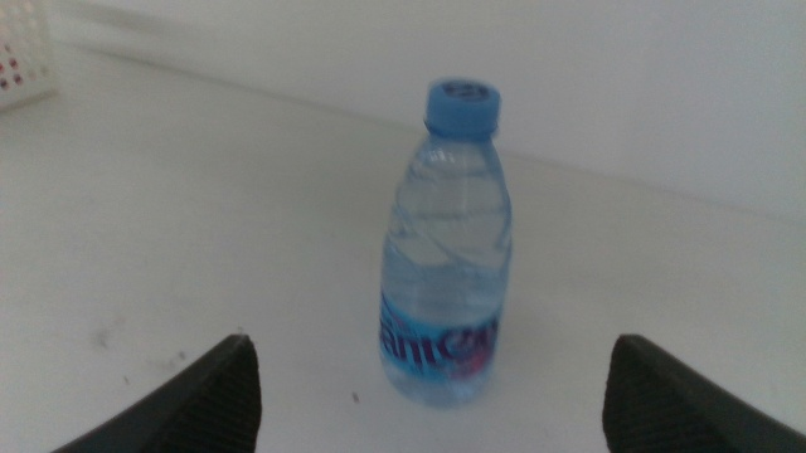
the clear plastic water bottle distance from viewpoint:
10.1 inches.
